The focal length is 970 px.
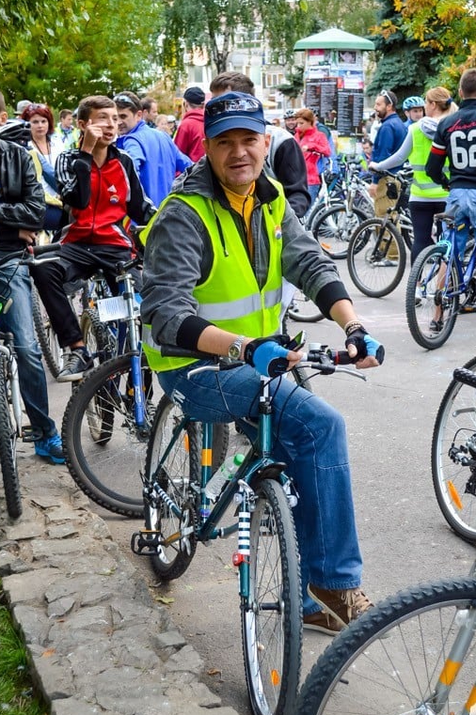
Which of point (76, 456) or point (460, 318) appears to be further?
point (460, 318)

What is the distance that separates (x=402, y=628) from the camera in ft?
7.77

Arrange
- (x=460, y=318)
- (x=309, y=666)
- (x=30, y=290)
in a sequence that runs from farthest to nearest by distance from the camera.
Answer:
1. (x=460, y=318)
2. (x=30, y=290)
3. (x=309, y=666)

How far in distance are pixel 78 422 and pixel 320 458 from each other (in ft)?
6.72

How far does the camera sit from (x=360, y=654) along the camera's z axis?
7.82 feet

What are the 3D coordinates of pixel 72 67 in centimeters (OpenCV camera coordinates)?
(-420, -740, 2484)

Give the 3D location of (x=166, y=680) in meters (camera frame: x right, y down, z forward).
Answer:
(-0.24, 1.09, 3.28)

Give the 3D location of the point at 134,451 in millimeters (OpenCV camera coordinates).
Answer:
(-546, 495, 5136)

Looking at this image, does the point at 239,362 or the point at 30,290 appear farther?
the point at 30,290

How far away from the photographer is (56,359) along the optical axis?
802 centimetres

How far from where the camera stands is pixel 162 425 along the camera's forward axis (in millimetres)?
4236

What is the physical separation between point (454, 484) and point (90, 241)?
2.72 meters

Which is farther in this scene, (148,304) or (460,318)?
(460,318)

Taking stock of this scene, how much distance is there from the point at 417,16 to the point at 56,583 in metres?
16.0

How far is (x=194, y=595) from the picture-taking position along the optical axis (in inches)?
170

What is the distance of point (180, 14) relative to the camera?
127 ft

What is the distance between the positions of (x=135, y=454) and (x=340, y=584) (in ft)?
6.54

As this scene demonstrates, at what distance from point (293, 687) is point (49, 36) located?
4.72 meters

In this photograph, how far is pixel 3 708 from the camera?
3384mm

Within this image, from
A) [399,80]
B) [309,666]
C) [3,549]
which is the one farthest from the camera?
[399,80]

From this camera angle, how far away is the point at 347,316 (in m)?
3.48

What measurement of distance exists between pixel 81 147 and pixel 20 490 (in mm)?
2160

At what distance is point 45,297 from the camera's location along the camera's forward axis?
6.19m
